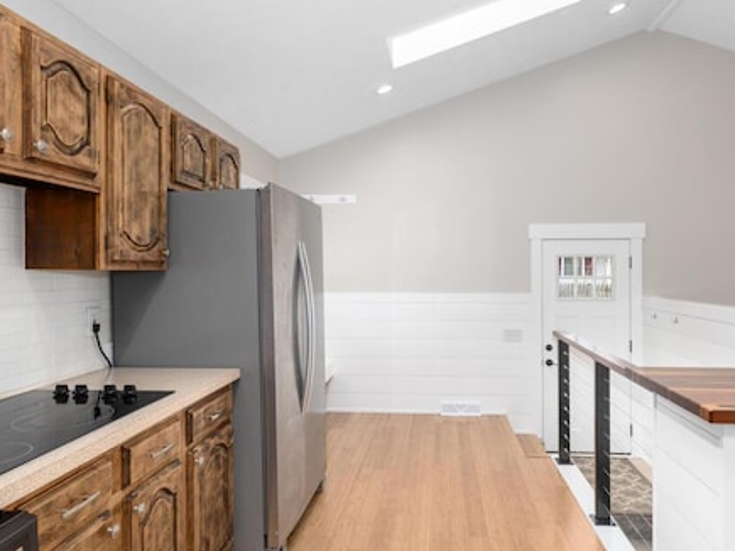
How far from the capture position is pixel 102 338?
2676mm

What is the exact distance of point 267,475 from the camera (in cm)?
254

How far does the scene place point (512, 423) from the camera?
16.4 feet

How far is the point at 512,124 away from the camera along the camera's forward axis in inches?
199

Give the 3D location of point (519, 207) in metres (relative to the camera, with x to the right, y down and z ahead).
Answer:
(1.46, -0.65, 5.04)

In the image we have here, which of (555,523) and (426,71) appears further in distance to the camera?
(426,71)

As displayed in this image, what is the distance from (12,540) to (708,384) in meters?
1.90

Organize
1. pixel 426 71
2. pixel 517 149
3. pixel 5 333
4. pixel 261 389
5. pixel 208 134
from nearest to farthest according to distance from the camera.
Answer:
pixel 5 333 < pixel 261 389 < pixel 208 134 < pixel 426 71 < pixel 517 149

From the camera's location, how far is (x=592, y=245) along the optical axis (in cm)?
495

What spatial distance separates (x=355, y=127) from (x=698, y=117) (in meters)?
3.21

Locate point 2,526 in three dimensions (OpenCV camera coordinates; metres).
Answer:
(-0.80, 0.55, 1.23)

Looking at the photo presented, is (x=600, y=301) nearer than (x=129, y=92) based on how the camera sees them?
No

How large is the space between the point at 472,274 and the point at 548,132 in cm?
153

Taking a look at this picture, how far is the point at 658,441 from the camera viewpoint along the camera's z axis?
1.82 m

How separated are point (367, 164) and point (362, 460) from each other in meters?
2.72

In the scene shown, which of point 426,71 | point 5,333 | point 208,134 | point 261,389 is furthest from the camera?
point 426,71

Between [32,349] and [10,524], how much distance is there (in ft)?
4.09

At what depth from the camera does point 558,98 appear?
197 inches

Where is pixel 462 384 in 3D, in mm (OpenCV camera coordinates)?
(922, 1049, 5114)

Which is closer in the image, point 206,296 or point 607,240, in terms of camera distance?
point 206,296

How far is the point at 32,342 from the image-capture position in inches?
91.4

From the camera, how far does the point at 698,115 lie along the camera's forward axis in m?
4.84

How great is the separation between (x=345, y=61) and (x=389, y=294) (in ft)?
7.48
